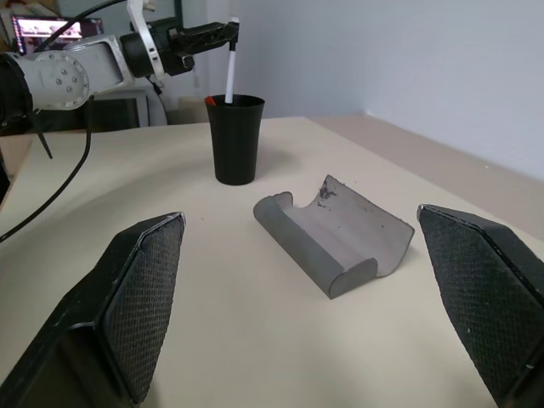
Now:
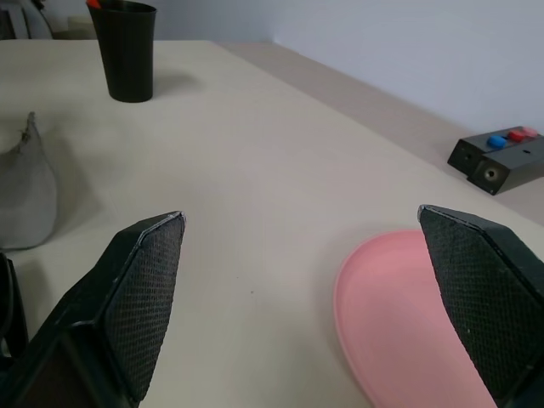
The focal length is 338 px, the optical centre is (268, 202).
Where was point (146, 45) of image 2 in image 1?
[252, 134]
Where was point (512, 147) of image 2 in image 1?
out of view
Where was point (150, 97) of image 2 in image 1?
[252, 179]
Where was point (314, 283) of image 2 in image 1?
out of view
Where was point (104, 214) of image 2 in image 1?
[210, 314]
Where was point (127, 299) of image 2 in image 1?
on the gripper
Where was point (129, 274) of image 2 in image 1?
on the gripper
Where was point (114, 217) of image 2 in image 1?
[219, 318]
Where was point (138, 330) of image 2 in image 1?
on the gripper
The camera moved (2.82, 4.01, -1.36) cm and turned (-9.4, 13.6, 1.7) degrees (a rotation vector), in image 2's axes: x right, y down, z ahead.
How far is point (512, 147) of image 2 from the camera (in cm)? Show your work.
Match in image 1: out of view, so can't triangulate
Depth ≈ 46.5 cm
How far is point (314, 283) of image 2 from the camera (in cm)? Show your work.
Match in image 1: out of view, so can't triangulate
Depth ≈ 26.3 cm
